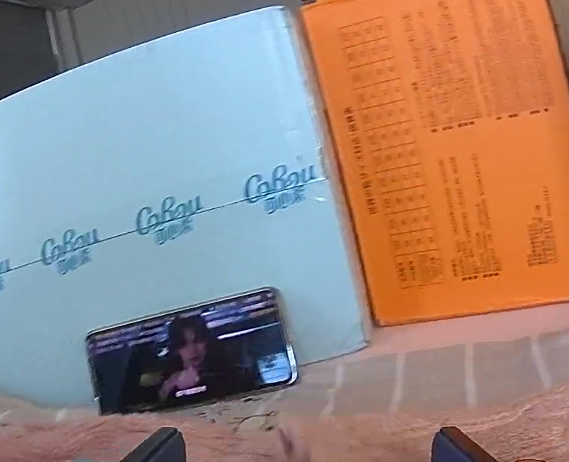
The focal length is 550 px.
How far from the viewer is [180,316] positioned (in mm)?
424

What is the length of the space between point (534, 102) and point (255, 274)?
25.5cm

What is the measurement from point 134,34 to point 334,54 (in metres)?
4.13

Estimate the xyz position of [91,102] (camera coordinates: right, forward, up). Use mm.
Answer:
(-151, 414, 104)

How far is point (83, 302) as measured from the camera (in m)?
0.43

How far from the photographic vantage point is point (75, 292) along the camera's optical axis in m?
0.43

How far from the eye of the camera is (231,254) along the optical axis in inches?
16.66

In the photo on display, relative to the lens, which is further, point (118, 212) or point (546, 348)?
point (118, 212)

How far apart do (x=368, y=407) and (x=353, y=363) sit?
2.72 inches

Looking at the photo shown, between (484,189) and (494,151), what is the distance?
0.03 meters

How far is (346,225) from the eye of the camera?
433 millimetres

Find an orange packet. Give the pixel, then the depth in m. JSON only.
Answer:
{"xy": [451, 144], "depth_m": 0.429}

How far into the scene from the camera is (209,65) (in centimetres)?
40.8

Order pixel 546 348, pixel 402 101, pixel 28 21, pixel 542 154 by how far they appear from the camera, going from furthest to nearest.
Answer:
1. pixel 28 21
2. pixel 402 101
3. pixel 542 154
4. pixel 546 348

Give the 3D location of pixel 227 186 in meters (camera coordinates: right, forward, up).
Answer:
(-0.043, 0.418, 0.033)

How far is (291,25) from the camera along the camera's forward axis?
1.333 feet

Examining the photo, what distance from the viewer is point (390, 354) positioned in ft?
1.27

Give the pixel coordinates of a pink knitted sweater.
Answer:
(399, 450)

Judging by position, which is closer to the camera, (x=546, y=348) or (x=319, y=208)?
(x=546, y=348)
